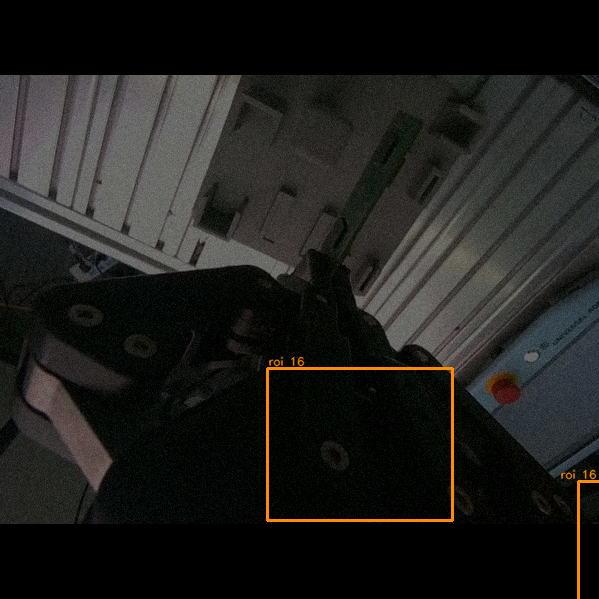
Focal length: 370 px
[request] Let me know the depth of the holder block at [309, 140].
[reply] 213 mm
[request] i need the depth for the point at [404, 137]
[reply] 139 mm
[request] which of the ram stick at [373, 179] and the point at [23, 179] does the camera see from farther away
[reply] The point at [23, 179]
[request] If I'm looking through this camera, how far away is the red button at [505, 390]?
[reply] 424 mm
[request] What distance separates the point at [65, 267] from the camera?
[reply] 1388 mm
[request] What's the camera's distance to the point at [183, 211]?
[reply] 392 mm
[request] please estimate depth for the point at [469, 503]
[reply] 65 mm
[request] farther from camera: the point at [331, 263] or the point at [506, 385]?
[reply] The point at [506, 385]
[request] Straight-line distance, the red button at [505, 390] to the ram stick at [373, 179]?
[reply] 379 mm
